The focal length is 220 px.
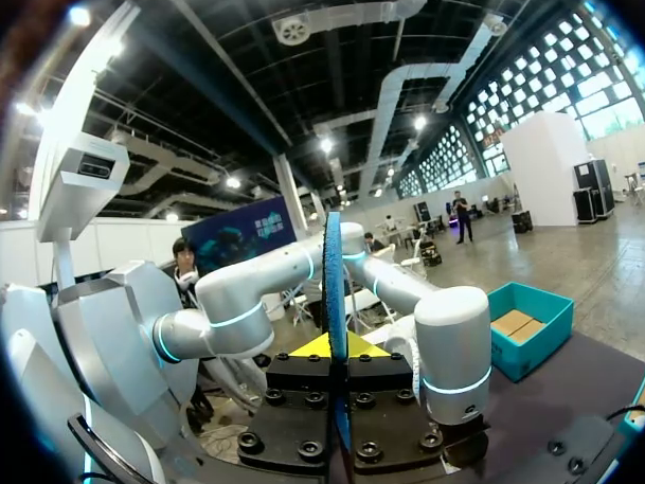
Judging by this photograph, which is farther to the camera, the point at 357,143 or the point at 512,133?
the point at 357,143

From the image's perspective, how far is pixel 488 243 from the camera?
4.29m

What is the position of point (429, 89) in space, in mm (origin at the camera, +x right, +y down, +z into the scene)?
(2931, -4441, 4749)

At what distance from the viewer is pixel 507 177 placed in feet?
16.57

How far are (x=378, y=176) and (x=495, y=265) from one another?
198.75 inches

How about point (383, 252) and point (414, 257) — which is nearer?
point (383, 252)

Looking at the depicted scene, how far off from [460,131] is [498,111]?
1.86 metres

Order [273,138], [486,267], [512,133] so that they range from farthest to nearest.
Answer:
[273,138], [512,133], [486,267]

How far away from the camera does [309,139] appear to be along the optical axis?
6.18m

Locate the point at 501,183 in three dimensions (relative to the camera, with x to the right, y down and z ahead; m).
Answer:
(5.773, -2.004, 5.377)

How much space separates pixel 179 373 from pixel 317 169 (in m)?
7.25

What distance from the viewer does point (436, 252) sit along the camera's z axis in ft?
14.83

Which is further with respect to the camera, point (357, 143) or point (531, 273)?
point (357, 143)

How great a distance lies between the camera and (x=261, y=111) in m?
4.51

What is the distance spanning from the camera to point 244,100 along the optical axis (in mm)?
3932

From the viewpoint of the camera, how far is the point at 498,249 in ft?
11.94

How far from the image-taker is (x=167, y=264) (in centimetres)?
254.4

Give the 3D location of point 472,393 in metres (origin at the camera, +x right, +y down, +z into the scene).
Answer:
(0.183, 0.188, 0.181)

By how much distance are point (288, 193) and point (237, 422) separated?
5.59m

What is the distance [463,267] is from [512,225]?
10.040 feet

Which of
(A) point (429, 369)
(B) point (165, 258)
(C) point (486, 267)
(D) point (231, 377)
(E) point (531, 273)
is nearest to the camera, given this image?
(A) point (429, 369)

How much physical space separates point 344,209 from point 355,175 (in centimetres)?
128.3

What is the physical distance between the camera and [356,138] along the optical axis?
22.103 feet
